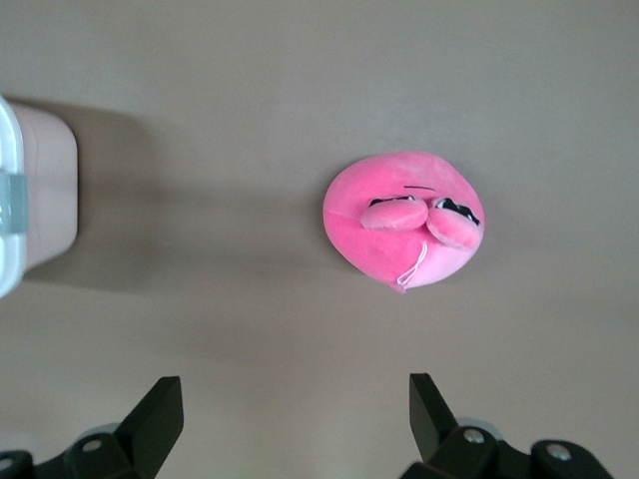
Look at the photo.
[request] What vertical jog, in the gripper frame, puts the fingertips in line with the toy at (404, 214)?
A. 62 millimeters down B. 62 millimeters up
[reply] B. 62 millimeters up
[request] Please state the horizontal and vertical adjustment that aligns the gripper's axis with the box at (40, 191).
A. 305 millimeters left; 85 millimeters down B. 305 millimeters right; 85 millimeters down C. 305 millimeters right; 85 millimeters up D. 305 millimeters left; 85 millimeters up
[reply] D. 305 millimeters left; 85 millimeters up
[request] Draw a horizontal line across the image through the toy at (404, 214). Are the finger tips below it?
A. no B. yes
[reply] B. yes
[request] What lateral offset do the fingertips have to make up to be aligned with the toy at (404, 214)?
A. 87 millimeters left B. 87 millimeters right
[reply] B. 87 millimeters right
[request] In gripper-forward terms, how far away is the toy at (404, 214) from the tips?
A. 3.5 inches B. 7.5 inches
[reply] B. 7.5 inches
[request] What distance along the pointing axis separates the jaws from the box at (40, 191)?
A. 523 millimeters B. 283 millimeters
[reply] B. 283 millimeters
